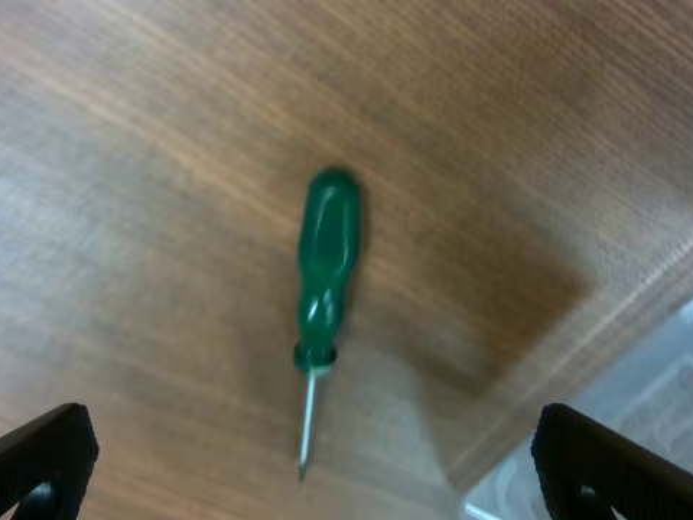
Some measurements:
1. How much left-right adjustment before the fingers are lined up with the green screwdriver near (328,243) in centimetres?
right 0.3
2. Determine if the end effector, advanced 10 centimetres along its pointing direction, would still be short of the green screwdriver near (328,243).
no
3. tell me up or down in the wrist image to point at the green screwdriver near (328,243)
up
